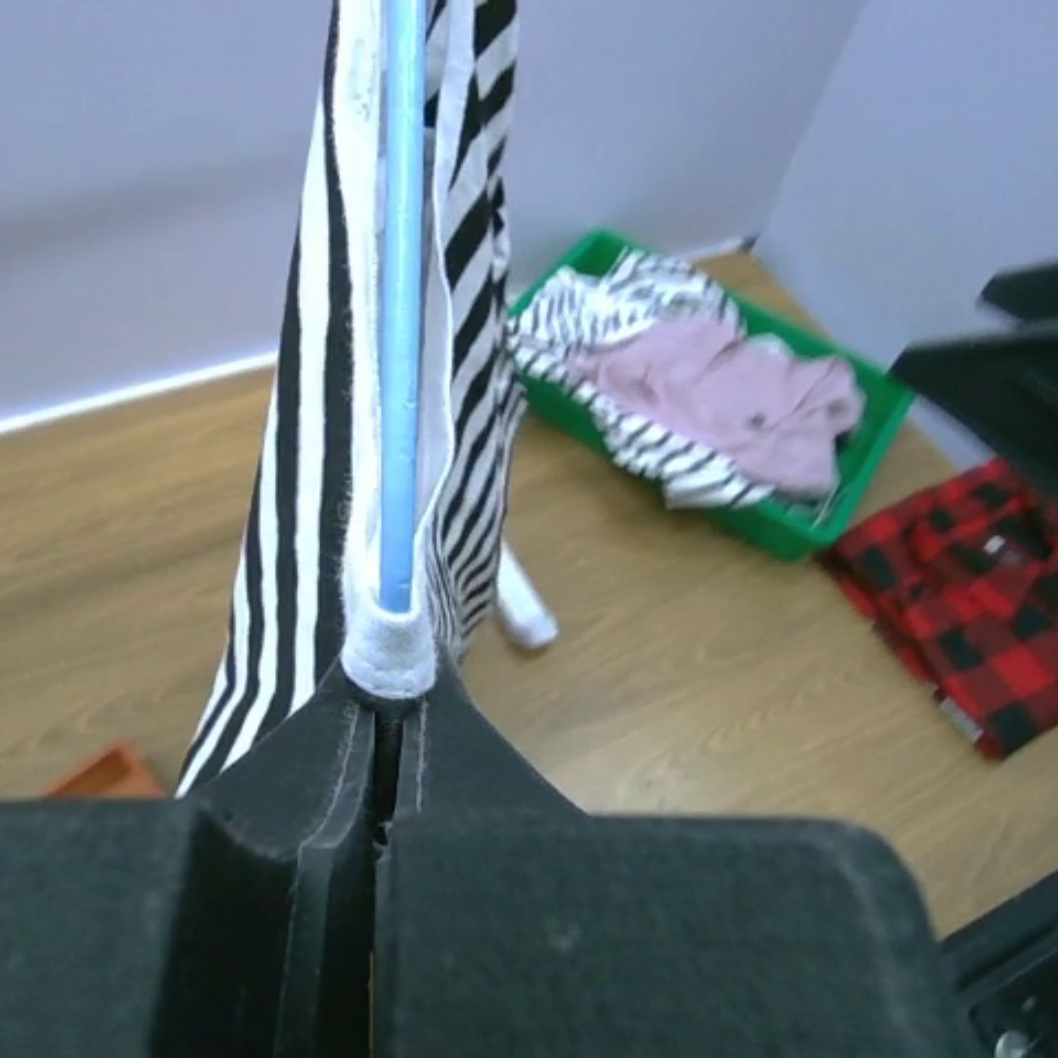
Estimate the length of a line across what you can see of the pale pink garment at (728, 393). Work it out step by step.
Actual span ≈ 23.4 cm
Edges: (608, 348), (839, 435)
Apparent span = √((839 - 608)² + (435 - 348)²) = 247 px
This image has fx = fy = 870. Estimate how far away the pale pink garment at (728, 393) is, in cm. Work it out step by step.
Depth = focal length × actual span / apparent span = 870 × 23.4 / 247 = 82.4 cm
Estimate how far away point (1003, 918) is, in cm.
62.4
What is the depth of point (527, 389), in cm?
82.2
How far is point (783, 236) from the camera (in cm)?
104.4
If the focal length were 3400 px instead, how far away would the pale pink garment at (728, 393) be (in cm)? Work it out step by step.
Depth = focal length × actual span / apparent span = 3400 × 23.4 / 247 = 322.1 cm
